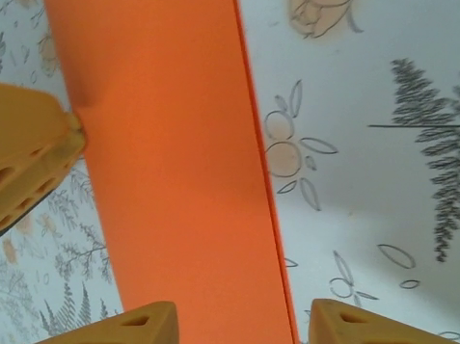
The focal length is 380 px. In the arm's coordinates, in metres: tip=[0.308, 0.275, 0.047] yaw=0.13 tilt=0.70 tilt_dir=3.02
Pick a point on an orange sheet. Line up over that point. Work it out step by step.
Orange sheet: pixel (148, 33)
Going straight down, the gripper lands at: (310, 267)
Gap right in the image ~ -0.063 m
Gap up in the image ~ 0.071 m
Image right, in the arm's axes = (cos(yaw), sin(yaw)) = (cos(0.13), sin(0.13)) = (0.992, 0.130)
Image up, in the arm's axes = (-sin(yaw), cos(yaw)) = (-0.130, 0.992)
Move = gap right * image right + gap up * image up = -0.063 * (0.992, 0.130) + 0.071 * (-0.130, 0.992) = (-0.072, 0.062) m
New position = tip + move = (0.308, 0.275) + (-0.072, 0.062) = (0.236, 0.337) m
Length of the move = sqrt((-0.072)**2 + 0.062**2) = 0.095 m
Lined up before moving (within 0.02 m)? 0.095 >= 0.02, so no
